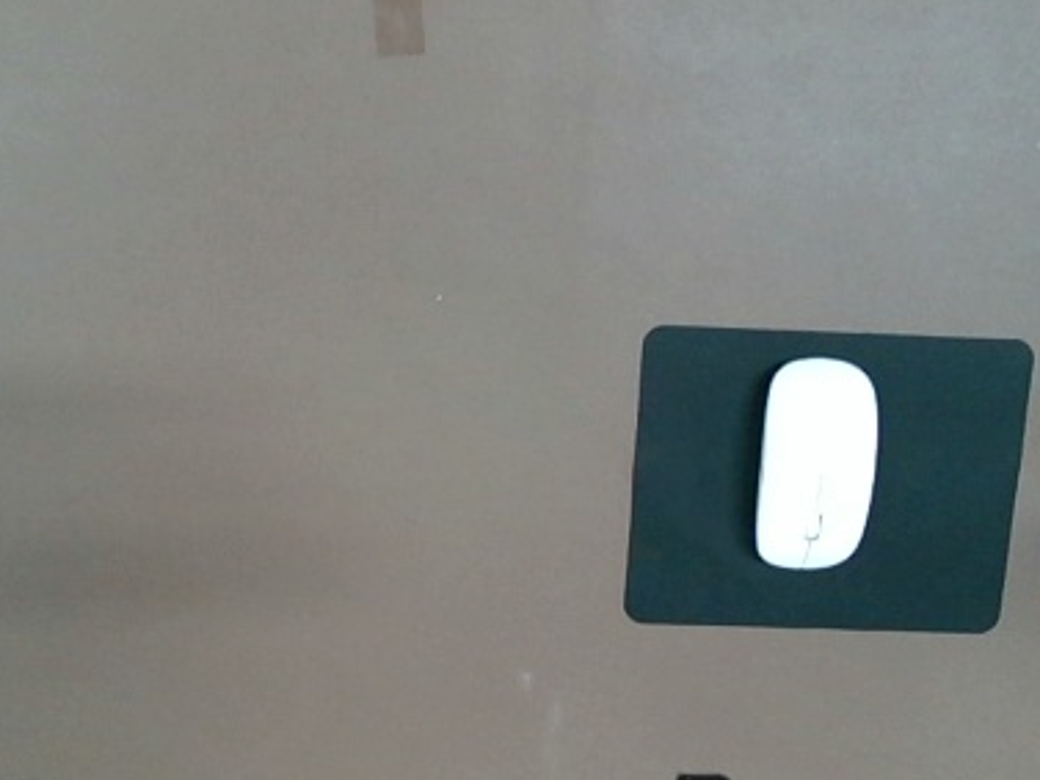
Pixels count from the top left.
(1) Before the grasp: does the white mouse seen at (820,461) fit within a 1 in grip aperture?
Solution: no
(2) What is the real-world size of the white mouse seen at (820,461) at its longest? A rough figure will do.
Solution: about 4 in
